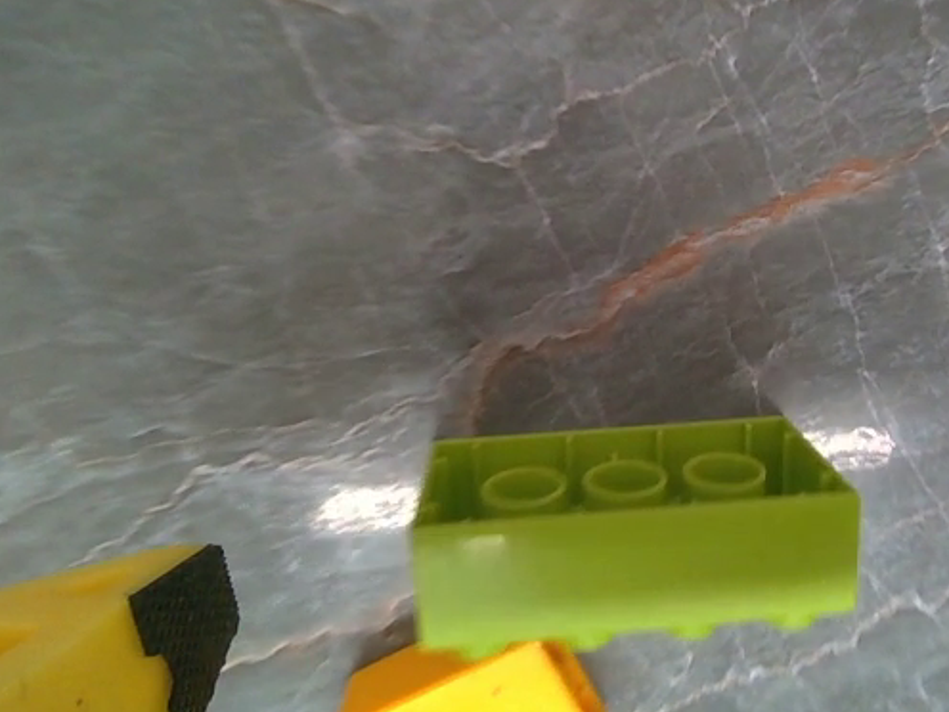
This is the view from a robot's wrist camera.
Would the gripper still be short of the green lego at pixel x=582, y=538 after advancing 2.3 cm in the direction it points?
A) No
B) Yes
A
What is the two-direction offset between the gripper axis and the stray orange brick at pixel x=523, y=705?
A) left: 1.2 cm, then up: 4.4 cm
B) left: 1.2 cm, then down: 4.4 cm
B
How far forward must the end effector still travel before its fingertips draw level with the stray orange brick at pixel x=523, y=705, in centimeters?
1.5 cm
